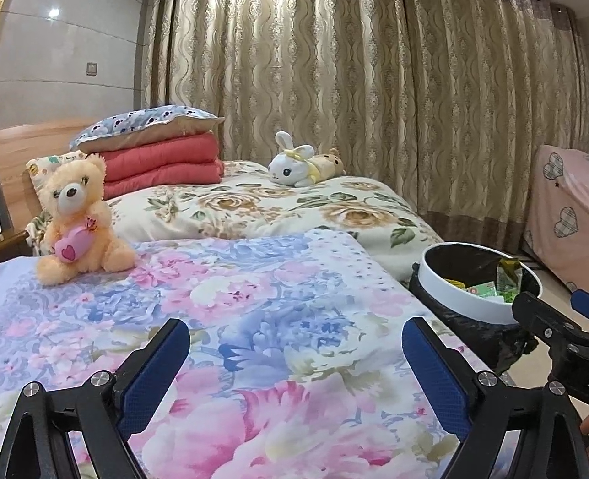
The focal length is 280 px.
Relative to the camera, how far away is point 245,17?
141.1 centimetres

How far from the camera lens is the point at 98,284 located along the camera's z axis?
0.371 meters

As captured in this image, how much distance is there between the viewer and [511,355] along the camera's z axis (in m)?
0.258

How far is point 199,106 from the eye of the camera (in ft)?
5.318

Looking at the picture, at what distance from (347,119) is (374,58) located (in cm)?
43.2

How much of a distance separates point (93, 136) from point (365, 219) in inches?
38.07

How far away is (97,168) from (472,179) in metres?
1.910

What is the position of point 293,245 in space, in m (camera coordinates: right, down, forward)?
(-0.002, 0.011, 0.531)

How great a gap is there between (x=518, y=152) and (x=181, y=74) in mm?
2335

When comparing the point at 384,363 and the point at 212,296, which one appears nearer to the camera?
the point at 384,363

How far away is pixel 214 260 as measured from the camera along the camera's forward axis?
1.542 ft

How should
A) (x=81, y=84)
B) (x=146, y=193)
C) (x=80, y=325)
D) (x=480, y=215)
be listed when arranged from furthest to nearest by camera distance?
(x=480, y=215), (x=81, y=84), (x=146, y=193), (x=80, y=325)

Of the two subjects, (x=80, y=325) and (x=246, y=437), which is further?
(x=80, y=325)

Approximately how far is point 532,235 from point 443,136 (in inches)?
36.98

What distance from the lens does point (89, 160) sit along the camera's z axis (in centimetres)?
39.6

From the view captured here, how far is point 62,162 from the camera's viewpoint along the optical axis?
0.940 meters

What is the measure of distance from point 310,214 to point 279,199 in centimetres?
15.8

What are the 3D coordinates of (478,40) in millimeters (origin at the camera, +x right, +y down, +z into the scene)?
(1206, -1302, 1197)

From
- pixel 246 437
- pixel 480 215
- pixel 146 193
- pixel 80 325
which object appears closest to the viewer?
pixel 246 437

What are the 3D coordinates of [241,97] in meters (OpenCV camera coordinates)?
(-0.329, -0.890, 1.596)

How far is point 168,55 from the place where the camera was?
60.02 inches

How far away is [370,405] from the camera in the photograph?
0.636ft

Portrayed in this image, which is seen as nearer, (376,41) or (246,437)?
(246,437)
